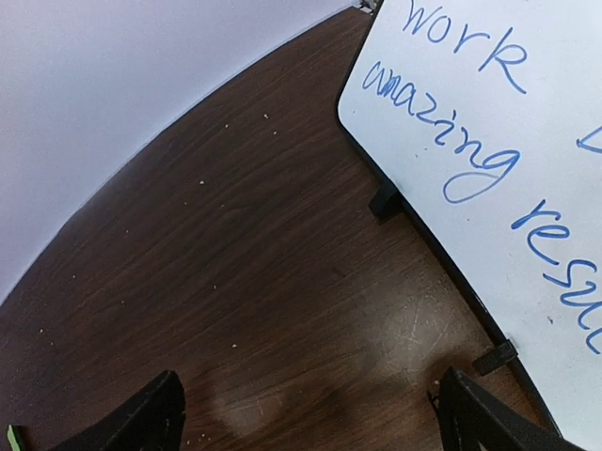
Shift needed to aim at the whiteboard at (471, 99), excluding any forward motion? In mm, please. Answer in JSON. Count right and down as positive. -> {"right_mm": 106, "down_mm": -90}
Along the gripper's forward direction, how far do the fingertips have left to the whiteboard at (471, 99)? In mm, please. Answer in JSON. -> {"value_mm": 133}
